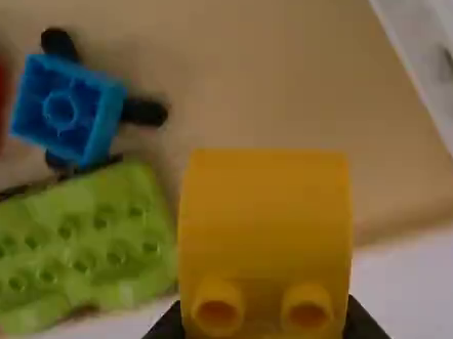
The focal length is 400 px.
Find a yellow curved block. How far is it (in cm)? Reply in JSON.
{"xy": [266, 217], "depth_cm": 7.2}
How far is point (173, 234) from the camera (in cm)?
16.5
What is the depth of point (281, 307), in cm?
7.4
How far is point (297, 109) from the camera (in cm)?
17.3
